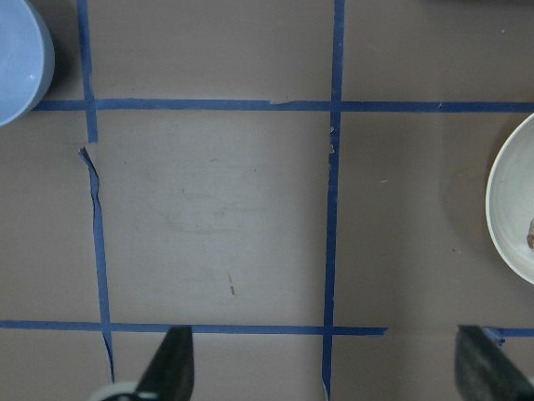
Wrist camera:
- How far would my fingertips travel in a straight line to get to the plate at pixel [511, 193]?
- 34.5 centimetres
